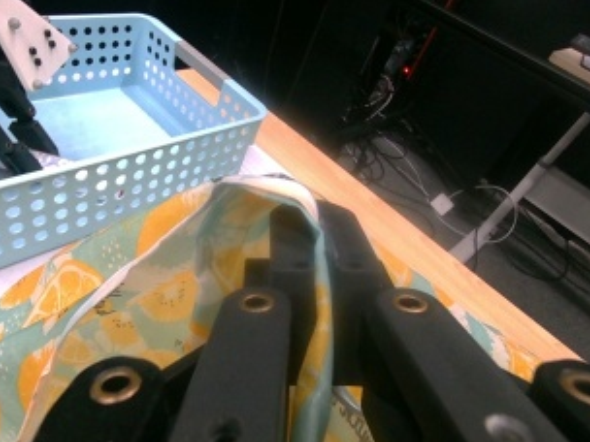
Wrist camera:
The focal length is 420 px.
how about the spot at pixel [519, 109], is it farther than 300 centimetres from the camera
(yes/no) No
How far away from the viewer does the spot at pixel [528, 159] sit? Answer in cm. 151.0 centimetres
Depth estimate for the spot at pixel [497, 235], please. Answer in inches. 63.6 inches
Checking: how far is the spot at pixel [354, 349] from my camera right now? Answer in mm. 80 millimetres
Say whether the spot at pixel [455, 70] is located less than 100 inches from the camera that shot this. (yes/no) Yes
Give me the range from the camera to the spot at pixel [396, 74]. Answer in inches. 74.3 inches
